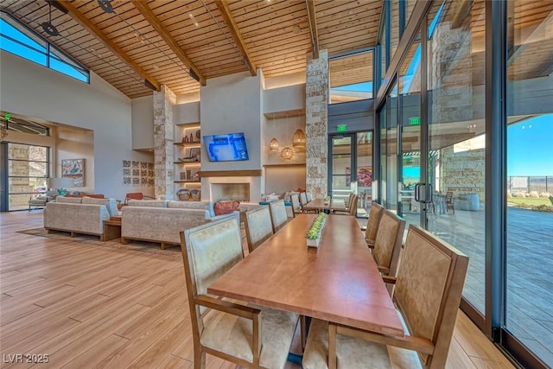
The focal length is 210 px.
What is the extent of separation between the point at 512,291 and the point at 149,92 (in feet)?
36.1

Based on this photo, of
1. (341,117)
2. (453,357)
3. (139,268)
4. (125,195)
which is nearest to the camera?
(453,357)

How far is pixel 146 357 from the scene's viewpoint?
1.37 meters

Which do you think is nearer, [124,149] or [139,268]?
[139,268]

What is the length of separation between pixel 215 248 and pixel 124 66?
9310 mm

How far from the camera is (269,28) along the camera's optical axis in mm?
5539

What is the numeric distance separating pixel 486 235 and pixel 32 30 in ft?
37.9

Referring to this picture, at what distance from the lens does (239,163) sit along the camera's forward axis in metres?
7.19

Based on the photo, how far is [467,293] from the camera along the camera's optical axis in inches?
73.0

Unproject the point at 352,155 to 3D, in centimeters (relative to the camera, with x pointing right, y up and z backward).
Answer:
(217, 84, -607)

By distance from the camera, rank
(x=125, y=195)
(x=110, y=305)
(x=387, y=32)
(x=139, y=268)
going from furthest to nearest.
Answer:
(x=125, y=195) > (x=387, y=32) > (x=139, y=268) > (x=110, y=305)

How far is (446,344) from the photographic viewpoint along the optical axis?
27.5 inches

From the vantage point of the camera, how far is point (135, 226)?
359 centimetres

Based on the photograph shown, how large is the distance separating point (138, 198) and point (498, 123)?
951 centimetres

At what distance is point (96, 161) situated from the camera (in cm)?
779

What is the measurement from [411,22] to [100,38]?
25.4 ft

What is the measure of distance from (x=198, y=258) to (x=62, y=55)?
10368 mm

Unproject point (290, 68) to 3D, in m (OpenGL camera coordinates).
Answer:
(0.45, 3.67, -6.68)

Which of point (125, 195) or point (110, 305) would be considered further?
point (125, 195)

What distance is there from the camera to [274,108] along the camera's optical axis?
22.5ft

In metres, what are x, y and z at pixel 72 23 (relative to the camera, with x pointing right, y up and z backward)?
(-5.90, 4.64, -6.09)

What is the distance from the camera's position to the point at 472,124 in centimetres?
182

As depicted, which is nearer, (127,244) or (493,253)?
(493,253)
